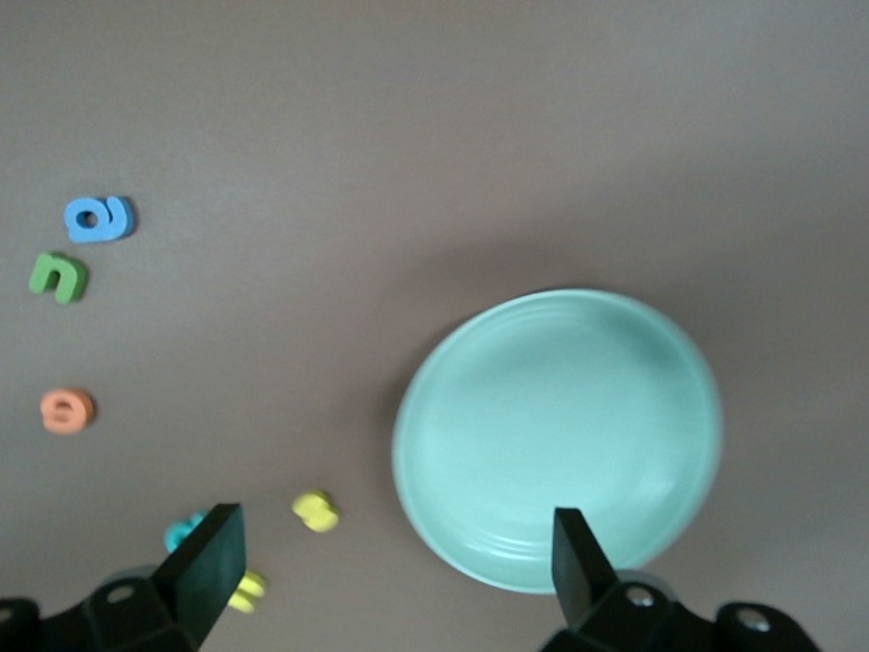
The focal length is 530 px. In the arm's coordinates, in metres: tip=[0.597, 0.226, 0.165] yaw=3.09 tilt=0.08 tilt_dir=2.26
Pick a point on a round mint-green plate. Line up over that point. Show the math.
Round mint-green plate: pixel (568, 397)
Going straight down, the gripper lands at: (402, 376)
Error right in the image ≈ 0.104 m
Error up in the image ≈ -0.016 m
Image right, in the arm's axes = (cos(yaw), sin(yaw)) = (cos(3.09), sin(3.09)) = (-0.999, 0.052)
Image up, in the arm's axes = (-sin(yaw), cos(yaw)) = (-0.052, -0.999)
Move = error right · image right + error up · image up = 0.104 · (-0.999, 0.052) + (-0.016) · (-0.052, -0.999) = (-0.103, 0.021) m
New position = tip + move = (0.597, 0.226) + (-0.103, 0.021) = (0.494, 0.247) m
Length of the move = √((-0.103)² + 0.021²) = 0.105 m
Lined up to begin with (within 0.02 m)? 0.105 ≥ 0.02, so no
